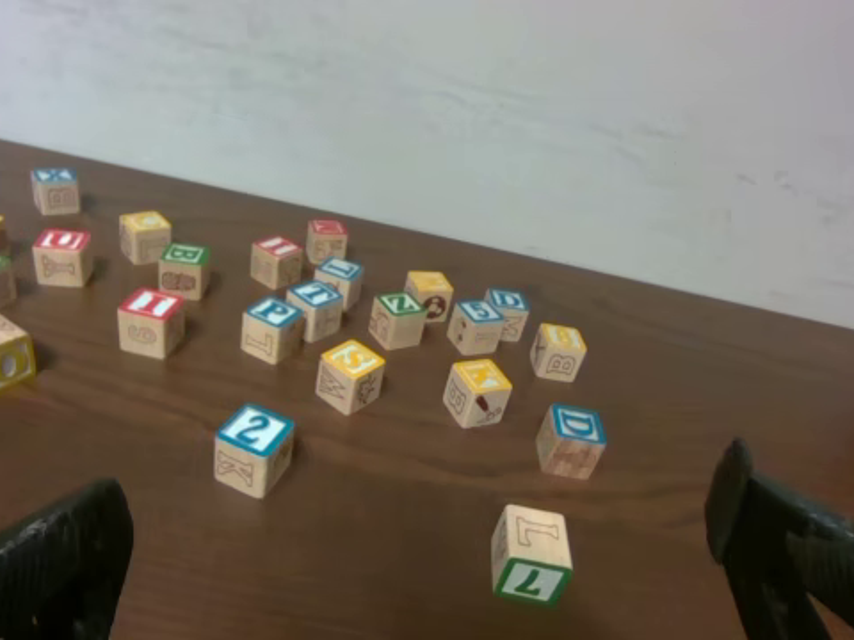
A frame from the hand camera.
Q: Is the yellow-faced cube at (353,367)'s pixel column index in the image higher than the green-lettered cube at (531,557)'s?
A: no
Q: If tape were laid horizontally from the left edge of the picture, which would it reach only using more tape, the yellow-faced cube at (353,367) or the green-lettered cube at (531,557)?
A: the green-lettered cube
